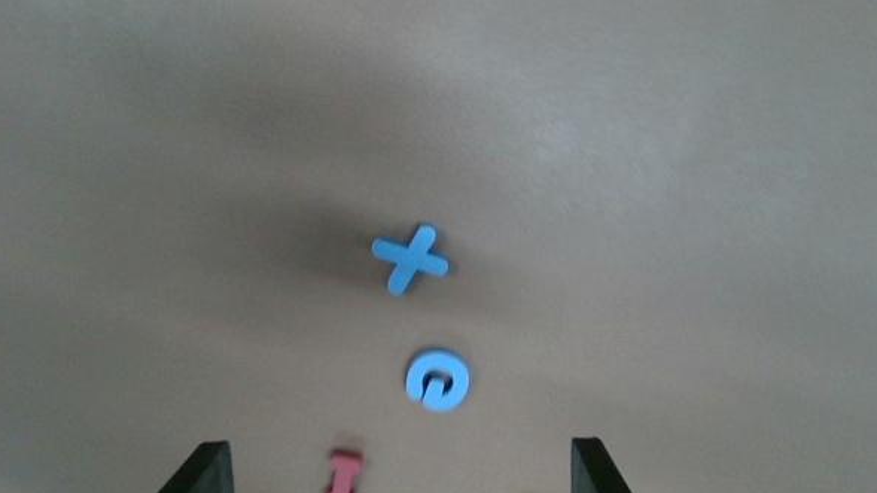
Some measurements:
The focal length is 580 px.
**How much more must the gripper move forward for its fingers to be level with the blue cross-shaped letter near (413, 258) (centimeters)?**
12.1

